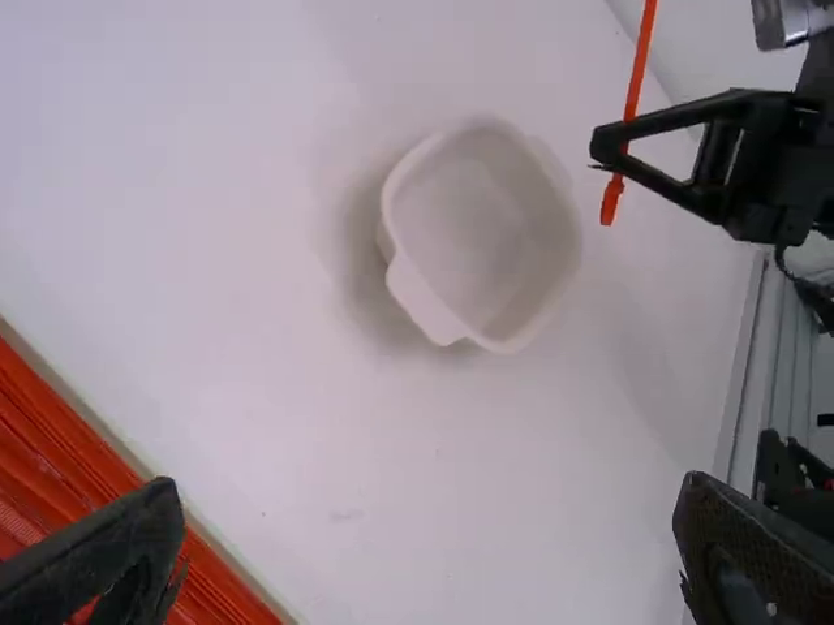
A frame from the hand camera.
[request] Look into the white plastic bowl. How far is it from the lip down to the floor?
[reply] 4.1 cm
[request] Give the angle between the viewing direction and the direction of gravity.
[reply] 41 deg
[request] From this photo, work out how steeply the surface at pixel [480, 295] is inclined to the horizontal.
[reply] 0 deg
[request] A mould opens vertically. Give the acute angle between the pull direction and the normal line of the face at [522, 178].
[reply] 70 deg
